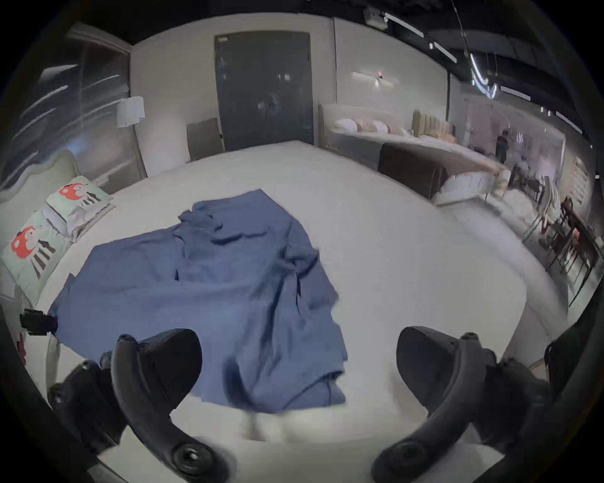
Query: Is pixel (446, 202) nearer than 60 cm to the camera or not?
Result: no
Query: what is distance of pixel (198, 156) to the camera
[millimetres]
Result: around 1583 mm
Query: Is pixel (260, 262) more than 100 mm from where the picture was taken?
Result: yes
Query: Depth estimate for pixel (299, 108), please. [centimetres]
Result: around 231.8 cm
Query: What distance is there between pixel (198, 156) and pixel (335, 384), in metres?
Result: around 2.140 m
